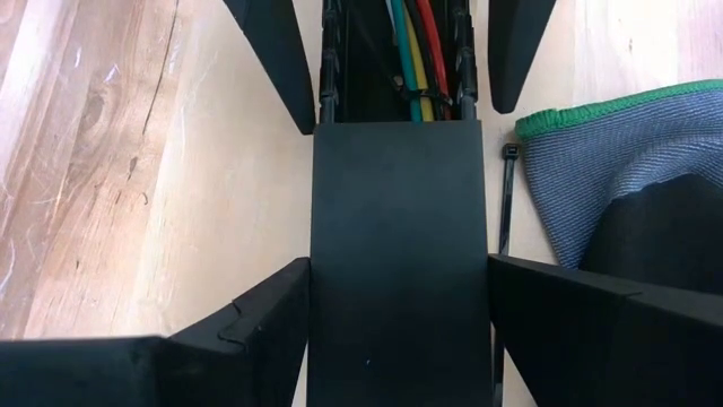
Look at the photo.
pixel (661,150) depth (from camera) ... 5.1 inches.
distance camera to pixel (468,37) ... 4.6 inches.
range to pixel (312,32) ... 6.6 inches.
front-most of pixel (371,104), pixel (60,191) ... Pixel (371,104).
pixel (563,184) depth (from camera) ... 5.6 inches.
